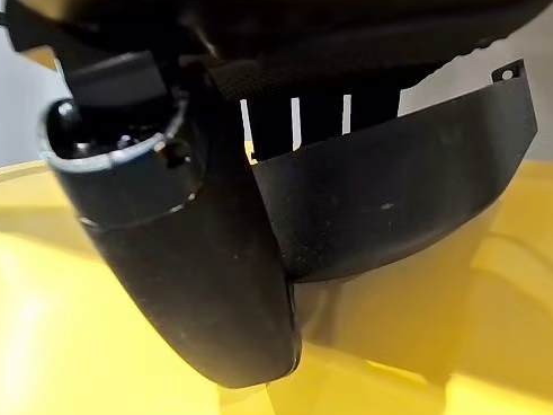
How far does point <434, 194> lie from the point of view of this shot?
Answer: Roughly 7.6 centimeters from the viewpoint.
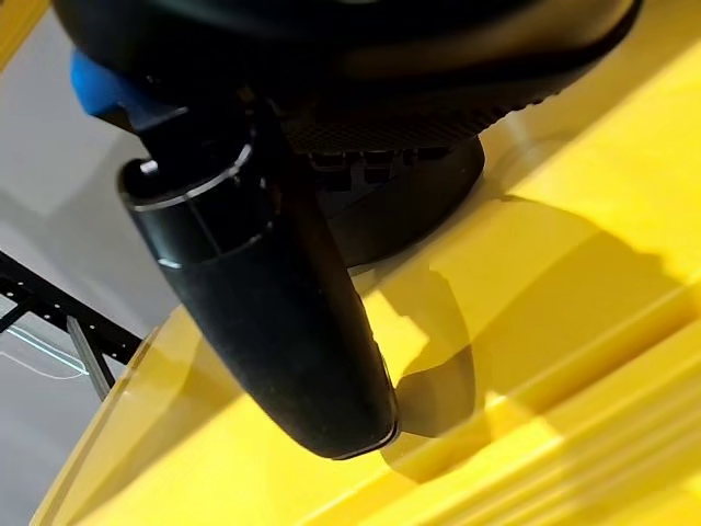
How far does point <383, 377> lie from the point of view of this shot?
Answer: Roughly 7.3 centimeters from the viewpoint.
